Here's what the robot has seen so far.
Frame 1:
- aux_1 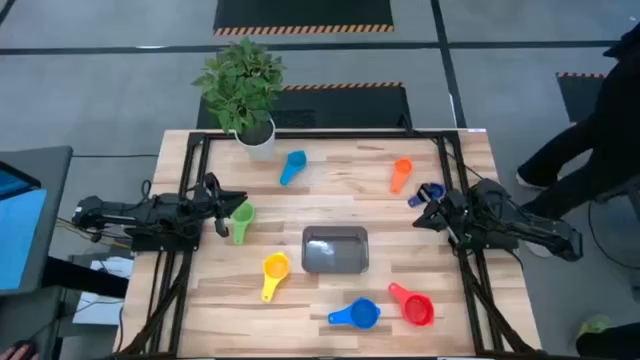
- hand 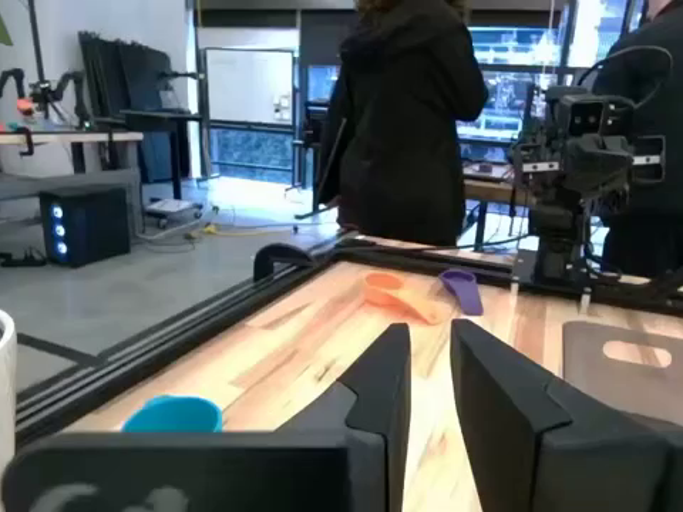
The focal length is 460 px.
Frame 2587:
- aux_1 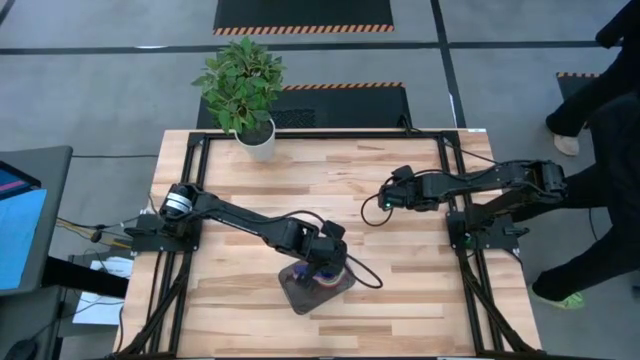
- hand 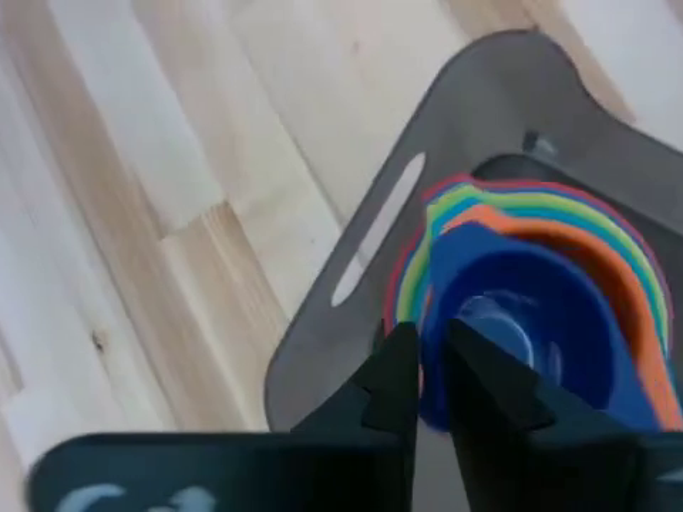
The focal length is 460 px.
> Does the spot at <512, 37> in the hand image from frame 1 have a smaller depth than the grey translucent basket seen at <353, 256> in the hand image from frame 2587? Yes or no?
no
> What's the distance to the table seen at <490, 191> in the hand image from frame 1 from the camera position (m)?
roughly 2.03 m
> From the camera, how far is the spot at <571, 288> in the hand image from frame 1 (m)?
roughly 0.67 m
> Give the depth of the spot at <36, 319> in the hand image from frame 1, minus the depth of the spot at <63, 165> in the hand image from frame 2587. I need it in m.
2.26 m
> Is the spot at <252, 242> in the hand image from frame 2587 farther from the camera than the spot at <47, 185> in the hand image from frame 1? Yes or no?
no
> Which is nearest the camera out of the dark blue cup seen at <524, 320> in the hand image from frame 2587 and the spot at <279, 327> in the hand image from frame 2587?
the dark blue cup seen at <524, 320> in the hand image from frame 2587
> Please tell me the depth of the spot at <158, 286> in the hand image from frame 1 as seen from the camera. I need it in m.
roughly 3.02 m
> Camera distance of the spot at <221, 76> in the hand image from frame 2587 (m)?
roughly 0.24 m
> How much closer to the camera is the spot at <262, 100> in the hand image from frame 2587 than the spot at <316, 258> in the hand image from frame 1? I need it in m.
0.56 m
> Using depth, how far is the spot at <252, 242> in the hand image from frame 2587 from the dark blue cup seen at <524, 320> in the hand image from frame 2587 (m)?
roughly 0.14 m
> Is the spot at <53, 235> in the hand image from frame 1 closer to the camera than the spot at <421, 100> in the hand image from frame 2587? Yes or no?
no
